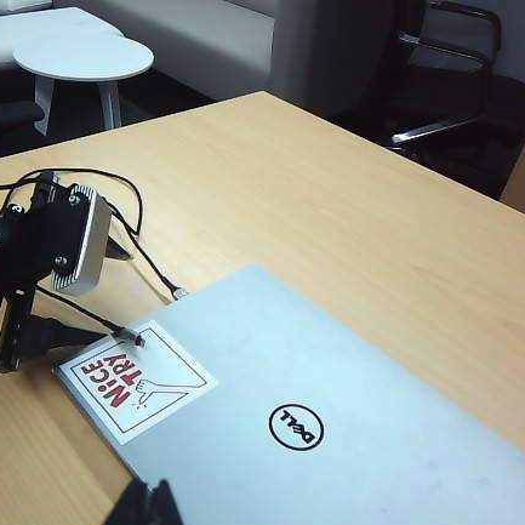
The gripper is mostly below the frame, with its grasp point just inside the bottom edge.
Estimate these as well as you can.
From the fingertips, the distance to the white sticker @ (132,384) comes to 330 millimetres.
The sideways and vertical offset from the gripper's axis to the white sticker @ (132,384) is 50 millimetres to the left and 201 millimetres down.
